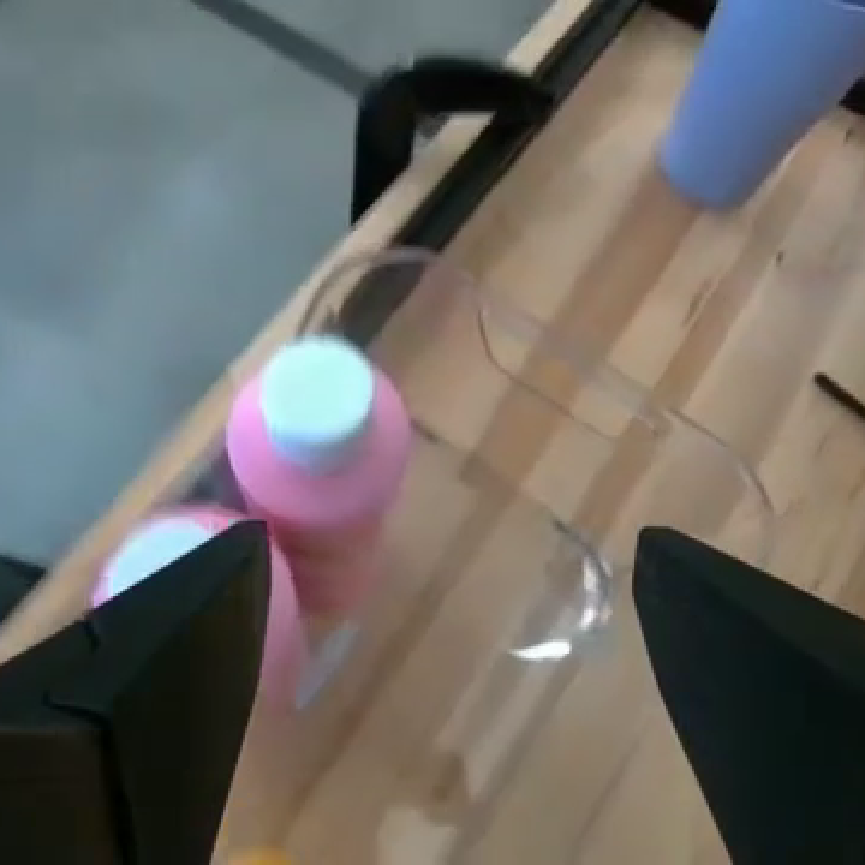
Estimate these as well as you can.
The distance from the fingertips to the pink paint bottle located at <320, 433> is 7.8 cm.
